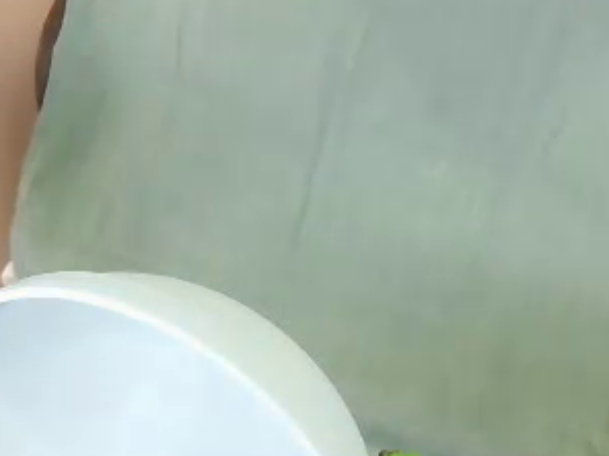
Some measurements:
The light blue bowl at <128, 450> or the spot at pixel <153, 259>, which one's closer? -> the light blue bowl at <128, 450>
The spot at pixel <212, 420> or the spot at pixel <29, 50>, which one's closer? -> the spot at pixel <212, 420>
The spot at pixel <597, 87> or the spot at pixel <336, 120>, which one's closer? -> the spot at pixel <597, 87>
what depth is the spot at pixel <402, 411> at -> 36.7 centimetres
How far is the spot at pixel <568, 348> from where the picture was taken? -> 34.8 centimetres
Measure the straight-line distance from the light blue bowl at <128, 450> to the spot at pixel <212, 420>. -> 2.3 centimetres
